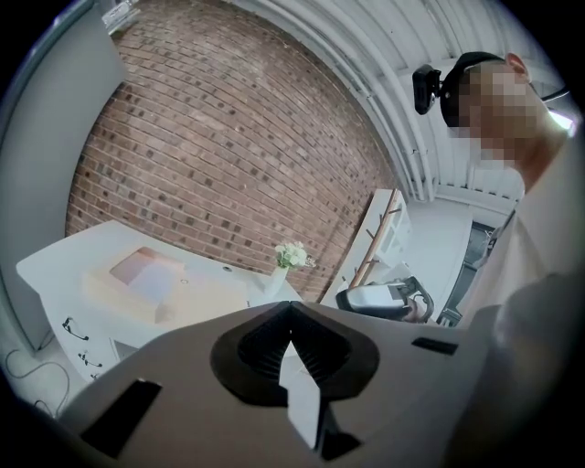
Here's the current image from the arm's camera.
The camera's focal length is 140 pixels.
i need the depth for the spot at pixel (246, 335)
6.0cm
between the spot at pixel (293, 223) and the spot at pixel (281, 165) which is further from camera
The spot at pixel (293, 223)
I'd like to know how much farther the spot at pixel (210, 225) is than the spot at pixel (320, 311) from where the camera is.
61.6cm
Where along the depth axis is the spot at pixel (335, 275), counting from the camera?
140.3cm
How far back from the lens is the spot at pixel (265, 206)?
83.3cm
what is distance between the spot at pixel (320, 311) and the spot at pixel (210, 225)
77.8cm
